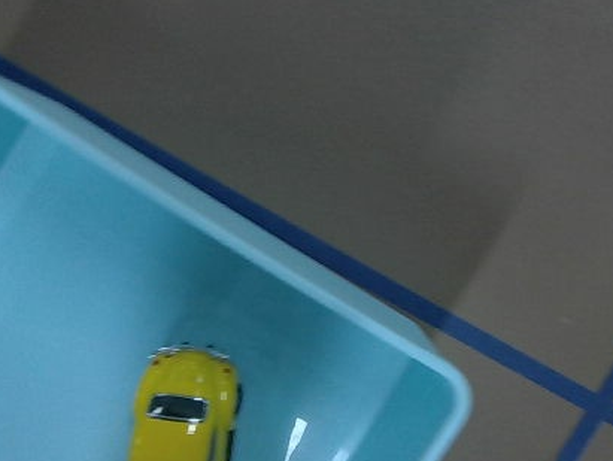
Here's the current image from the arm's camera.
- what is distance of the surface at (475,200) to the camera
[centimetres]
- 32.1 cm
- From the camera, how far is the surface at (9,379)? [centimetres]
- 35.2 cm
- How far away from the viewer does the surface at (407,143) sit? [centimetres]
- 32.3 cm
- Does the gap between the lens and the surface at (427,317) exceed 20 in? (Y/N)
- N
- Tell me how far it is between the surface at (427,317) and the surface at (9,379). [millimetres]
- 206 mm
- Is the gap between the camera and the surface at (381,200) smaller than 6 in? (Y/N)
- N
